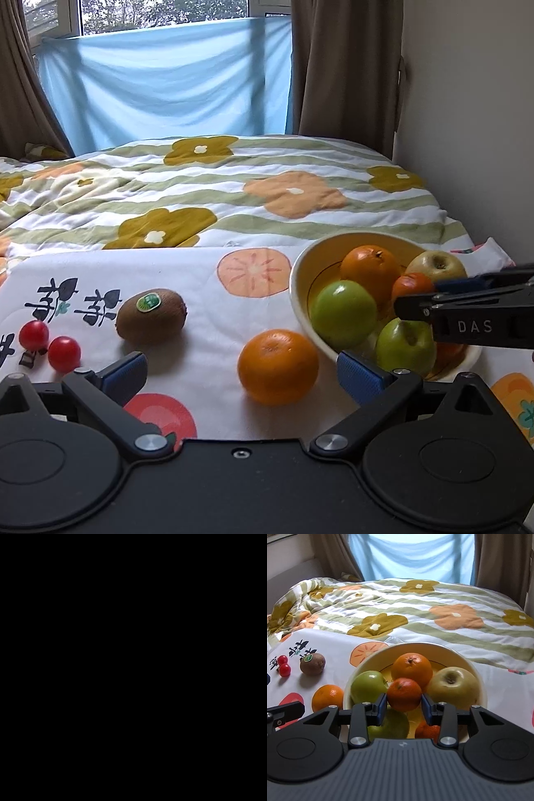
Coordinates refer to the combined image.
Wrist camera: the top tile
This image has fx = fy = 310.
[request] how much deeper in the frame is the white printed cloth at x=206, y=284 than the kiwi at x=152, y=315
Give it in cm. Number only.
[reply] 8
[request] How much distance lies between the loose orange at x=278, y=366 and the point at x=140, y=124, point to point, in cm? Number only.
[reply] 156
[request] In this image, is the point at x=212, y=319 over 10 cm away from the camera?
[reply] yes
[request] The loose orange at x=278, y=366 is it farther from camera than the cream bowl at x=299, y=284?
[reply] no
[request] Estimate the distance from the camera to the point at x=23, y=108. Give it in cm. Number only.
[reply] 105
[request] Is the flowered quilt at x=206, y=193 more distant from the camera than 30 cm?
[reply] yes
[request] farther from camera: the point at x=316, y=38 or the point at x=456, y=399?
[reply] point at x=316, y=38
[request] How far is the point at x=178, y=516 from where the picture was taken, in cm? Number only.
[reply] 4
